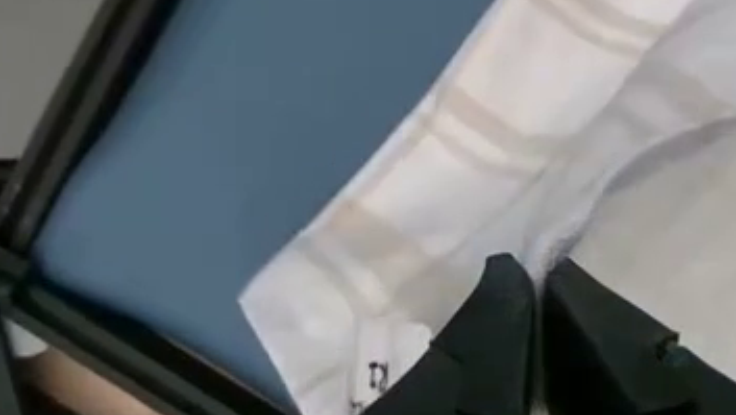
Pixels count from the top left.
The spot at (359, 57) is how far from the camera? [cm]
29.2 centimetres, roughly.
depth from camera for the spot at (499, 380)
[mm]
I'd say 65 millimetres.
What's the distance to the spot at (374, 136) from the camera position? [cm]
Estimated at 29.4 centimetres.
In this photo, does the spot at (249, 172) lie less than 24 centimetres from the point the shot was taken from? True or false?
false
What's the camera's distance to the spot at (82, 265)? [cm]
Its depth is about 32.9 centimetres.
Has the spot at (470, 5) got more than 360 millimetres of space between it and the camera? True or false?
false
